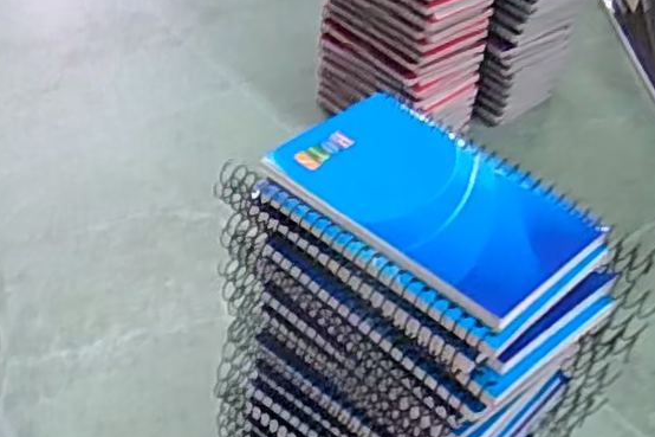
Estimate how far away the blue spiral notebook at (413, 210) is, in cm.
34.0
